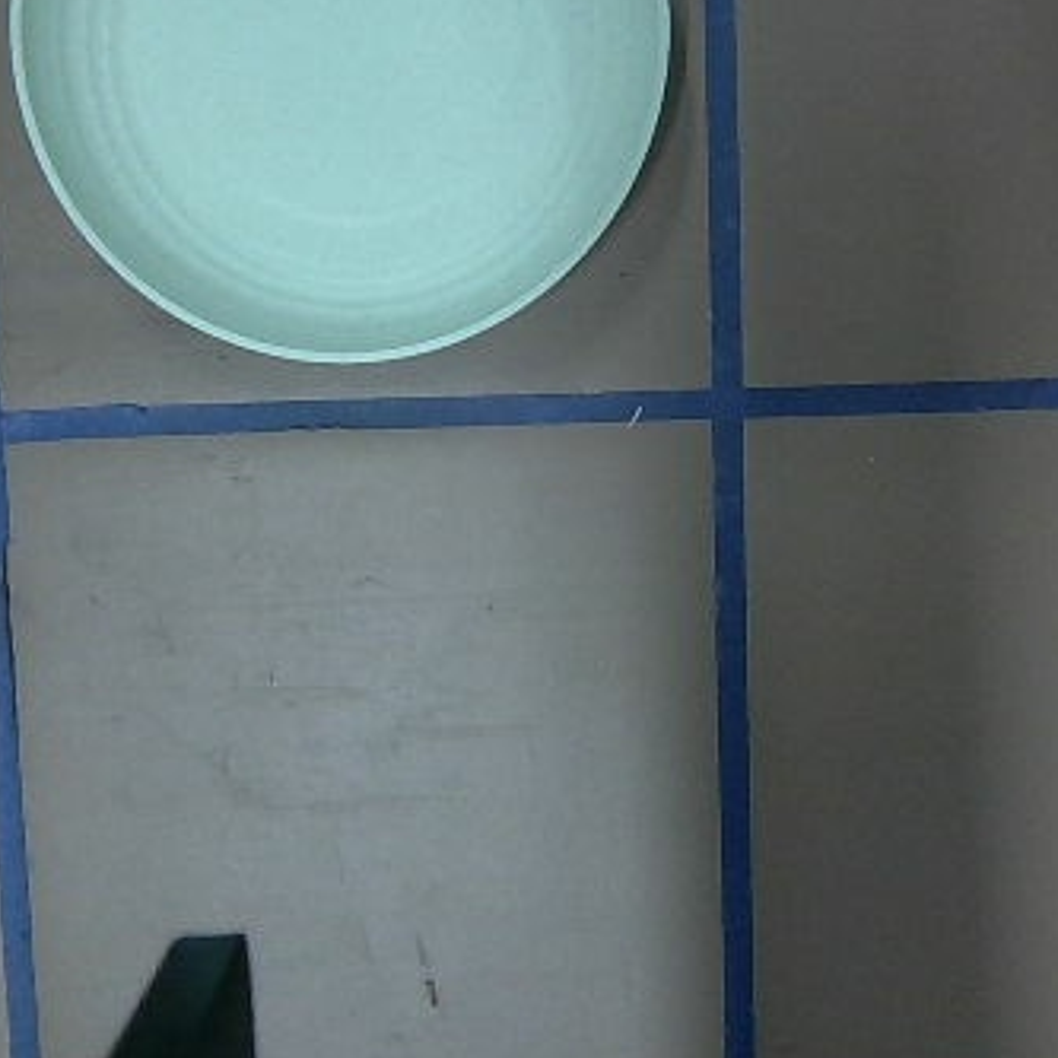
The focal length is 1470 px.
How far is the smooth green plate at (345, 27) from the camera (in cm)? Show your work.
Real size ≈ 19.9 cm
Edge pixels: (14, 27), (668, 27)
Size in the image = 668 - 14 = 654 px
Distance = focal length * real size / size in the image = 1470 * 19.9 / 654 = 44.7 cm
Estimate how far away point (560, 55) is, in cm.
46.5
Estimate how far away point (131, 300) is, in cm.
47.8
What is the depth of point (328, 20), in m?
0.47
